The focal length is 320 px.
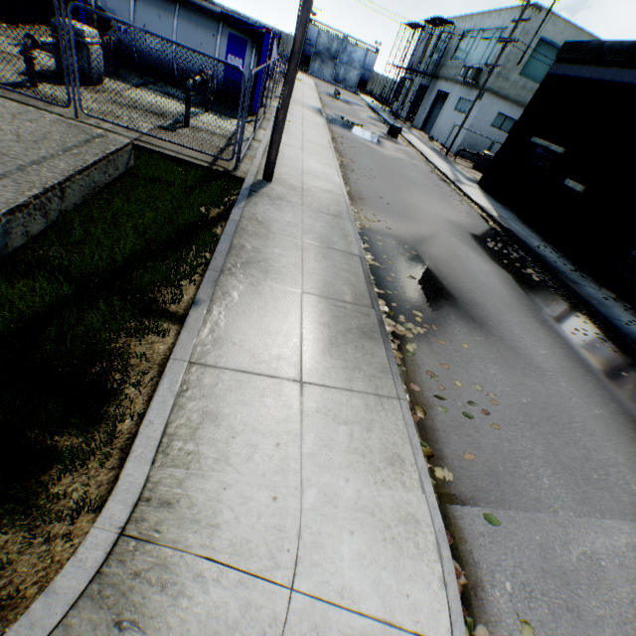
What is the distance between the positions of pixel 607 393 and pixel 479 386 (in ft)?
11.4

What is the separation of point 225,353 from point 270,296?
1.39m

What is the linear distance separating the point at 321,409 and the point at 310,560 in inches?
56.5

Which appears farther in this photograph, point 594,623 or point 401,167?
point 401,167

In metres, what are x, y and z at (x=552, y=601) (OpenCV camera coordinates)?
(2.30, 2.79, 3.13)

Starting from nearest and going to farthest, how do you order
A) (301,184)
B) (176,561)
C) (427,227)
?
(176,561) → (301,184) → (427,227)

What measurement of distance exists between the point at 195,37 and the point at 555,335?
1630 cm

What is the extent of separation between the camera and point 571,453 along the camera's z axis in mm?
4797

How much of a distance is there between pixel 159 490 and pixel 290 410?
1.42 meters

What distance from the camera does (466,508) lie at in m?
3.58

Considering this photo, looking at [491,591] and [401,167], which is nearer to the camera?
[491,591]

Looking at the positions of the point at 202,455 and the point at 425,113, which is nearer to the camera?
the point at 202,455

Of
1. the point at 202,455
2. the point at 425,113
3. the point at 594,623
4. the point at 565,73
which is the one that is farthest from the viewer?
the point at 425,113

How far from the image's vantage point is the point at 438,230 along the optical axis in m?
11.0

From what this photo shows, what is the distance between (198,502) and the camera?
8.59 feet

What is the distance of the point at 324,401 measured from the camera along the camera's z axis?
378cm

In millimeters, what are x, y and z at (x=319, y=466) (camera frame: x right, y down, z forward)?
(15, 1484, 3176)

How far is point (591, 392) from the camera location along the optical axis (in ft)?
20.7

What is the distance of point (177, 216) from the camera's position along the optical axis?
5895 millimetres

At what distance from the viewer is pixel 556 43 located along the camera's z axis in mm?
23141

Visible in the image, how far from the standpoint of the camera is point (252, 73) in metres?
7.34

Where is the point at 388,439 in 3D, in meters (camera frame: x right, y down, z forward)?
(0.81, 1.41, 3.68)

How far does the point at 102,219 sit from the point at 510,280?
33.7 ft
